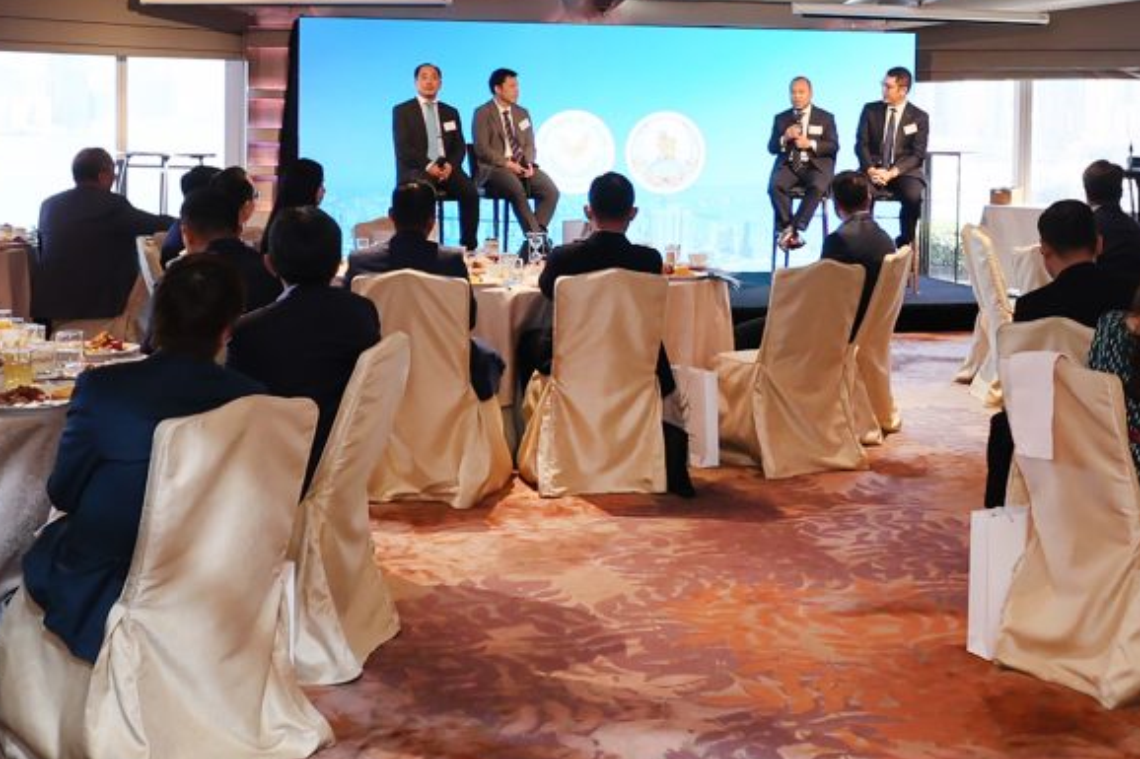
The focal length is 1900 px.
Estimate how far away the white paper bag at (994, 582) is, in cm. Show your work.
Edges: (998, 507), (994, 660)
Actual size: about 39.3 cm
Apparent size = sqrt((998 - 994)^2 + (660 - 507)^2) = 153 px
Distance = focal length * actual size / apparent size = 1900 * 39.3 / 153 = 488.0 cm
